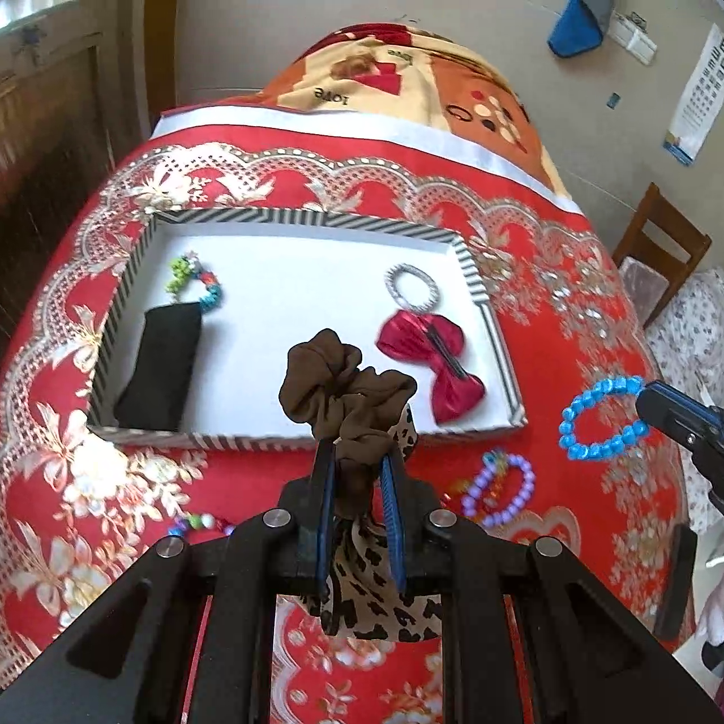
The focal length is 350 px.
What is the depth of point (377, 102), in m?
0.411
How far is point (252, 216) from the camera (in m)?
0.316
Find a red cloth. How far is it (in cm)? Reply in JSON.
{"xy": [553, 300], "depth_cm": 40.7}
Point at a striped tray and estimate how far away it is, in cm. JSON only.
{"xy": [296, 271], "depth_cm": 32.6}
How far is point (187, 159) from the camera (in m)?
0.353
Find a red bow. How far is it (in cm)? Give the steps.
Pixel: (409, 338)
Edge pixels: (398, 311), (473, 407)
Apparent size = sqrt((473 - 398)**2 + (407 - 311)**2) = 122 px
True size ~ 10.8 cm
Depth = focal length * true size / apparent size = 350 * 10.8 / 122 = 31.0 cm
